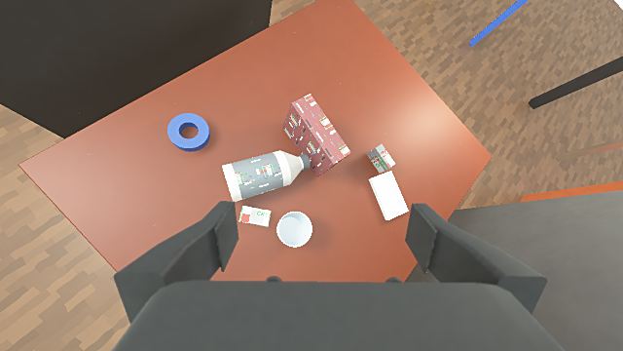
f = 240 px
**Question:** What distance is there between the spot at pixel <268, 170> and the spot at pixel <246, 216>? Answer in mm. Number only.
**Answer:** 96

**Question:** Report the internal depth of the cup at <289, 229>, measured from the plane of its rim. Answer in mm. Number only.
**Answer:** 48

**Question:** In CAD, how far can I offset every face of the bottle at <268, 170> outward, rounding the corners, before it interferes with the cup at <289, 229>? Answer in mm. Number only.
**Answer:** 49

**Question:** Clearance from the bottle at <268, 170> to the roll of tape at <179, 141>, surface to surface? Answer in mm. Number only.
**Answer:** 58

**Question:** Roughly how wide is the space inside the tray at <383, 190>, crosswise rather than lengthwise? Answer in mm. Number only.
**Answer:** 53

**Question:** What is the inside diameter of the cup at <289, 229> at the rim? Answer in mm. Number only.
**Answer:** 56

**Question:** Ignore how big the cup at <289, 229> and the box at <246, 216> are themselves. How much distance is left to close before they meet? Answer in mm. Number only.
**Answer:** 16

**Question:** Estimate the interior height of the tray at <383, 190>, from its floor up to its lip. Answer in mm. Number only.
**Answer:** 8

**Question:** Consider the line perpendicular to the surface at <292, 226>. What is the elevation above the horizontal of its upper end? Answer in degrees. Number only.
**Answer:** 90

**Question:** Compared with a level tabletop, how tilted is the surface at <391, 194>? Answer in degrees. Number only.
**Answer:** 1

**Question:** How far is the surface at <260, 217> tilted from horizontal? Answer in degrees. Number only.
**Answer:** 0

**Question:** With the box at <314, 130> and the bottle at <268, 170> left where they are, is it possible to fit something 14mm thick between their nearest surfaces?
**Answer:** no

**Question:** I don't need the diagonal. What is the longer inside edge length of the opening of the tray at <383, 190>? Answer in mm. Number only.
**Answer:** 92

